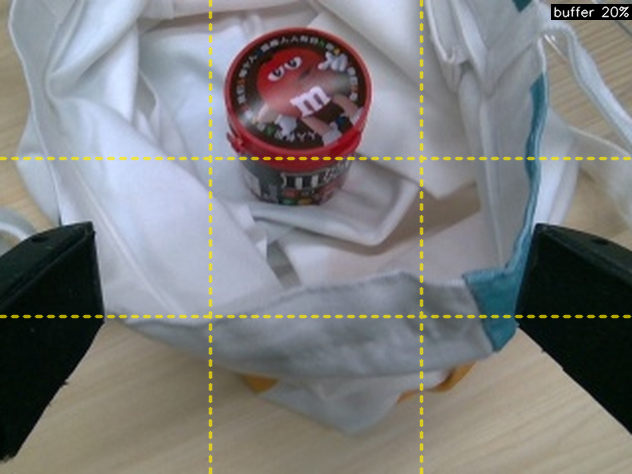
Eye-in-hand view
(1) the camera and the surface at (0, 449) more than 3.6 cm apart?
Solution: Yes.
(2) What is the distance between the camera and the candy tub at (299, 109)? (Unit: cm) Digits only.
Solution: 18.0
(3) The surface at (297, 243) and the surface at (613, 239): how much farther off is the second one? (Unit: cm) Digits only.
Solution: 4.0
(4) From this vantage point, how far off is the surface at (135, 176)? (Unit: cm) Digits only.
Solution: 18.6
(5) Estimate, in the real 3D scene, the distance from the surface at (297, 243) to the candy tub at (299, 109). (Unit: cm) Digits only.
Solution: 6.7
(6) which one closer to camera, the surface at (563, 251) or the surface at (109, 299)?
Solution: surface at (563, 251)
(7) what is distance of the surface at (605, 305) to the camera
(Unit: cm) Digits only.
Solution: 7.8
